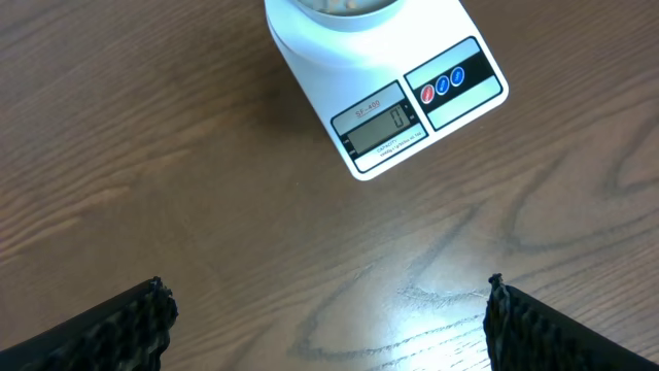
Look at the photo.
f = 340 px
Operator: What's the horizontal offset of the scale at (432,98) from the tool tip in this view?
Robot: Right: 8.5 centimeters.
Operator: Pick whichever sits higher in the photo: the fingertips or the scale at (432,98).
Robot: The scale at (432,98).
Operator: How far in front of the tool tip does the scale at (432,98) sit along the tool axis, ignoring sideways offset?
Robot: 21.6 centimeters.
